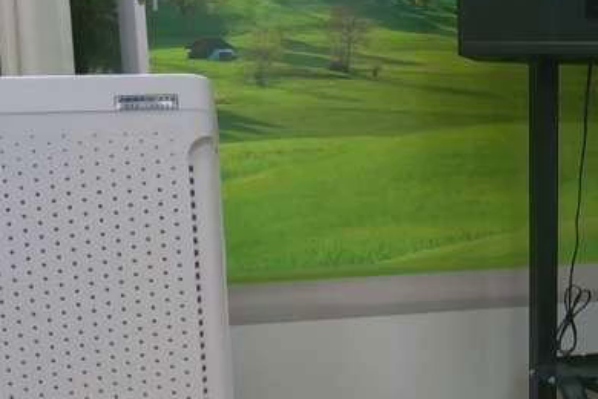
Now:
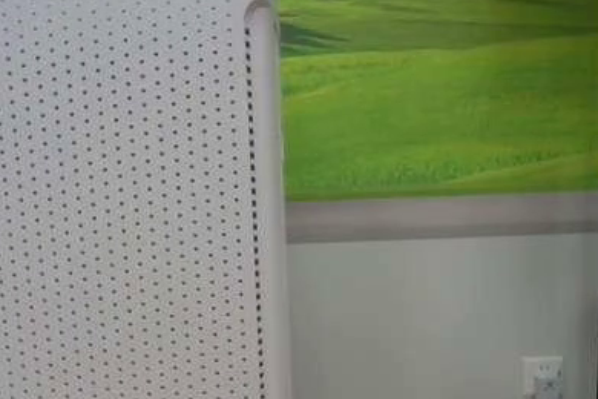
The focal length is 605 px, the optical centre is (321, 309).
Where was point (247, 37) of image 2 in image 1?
[191, 174]
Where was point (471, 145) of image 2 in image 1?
[404, 226]
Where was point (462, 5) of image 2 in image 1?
[392, 95]
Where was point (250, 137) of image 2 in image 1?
[195, 270]
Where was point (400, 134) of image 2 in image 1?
[337, 217]
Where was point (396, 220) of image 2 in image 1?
[334, 299]
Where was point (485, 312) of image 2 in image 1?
[422, 385]
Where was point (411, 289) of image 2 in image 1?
[351, 365]
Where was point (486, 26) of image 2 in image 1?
[416, 115]
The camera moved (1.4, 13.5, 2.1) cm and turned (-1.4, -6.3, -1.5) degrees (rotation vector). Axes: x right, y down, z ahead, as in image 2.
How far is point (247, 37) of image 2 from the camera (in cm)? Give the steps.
Same point in image 1: (191, 174)
Lens distortion: small
Corrected for the turn = (191, 174) rotated by (1.4, 6.3, 1.5) degrees = (262, 158)
Parallax in y = 158 − 37 = 121 px
Pixels from centre = 158 − 309 = -151 px
Depth = (focal length × move down − pixels from centre × move ahead) / parallax = (605 × 13.5 − (-151) × 2.1) / 121 = (8167.5 − (-317.1)) / 121 = 8484.6 / 121 = 70.1 cm
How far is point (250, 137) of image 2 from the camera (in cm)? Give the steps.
Same point in image 1: (195, 270)
Lens distortion: small
Corrected for the turn = (195, 270) rotated by (1.4, 6.3, 1.5) degrees = (264, 254)
Parallax in y = 254 − 137 = 117 px
Pixels from centre = 254 − 309 = -55 px
Depth = (focal length × move down − pixels from centre × move ahead) / parallax = (605 × 13.5 − (-55) × 2.1) / 117 = (8167.5 − (-115.5)) / 117 = 8283 / 117 = 70.8 cm
